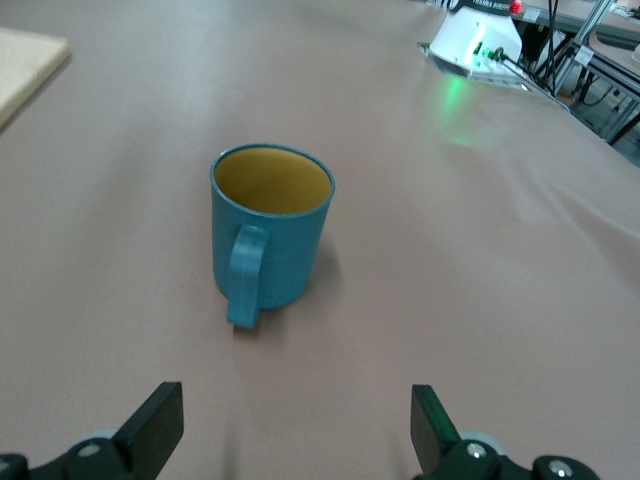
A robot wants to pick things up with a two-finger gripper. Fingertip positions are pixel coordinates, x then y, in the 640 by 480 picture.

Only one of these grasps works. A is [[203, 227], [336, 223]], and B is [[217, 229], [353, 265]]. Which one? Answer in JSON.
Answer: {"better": "A", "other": "finger_hits_object"}

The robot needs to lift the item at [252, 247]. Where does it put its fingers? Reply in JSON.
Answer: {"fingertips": [[204, 198], [330, 236]]}

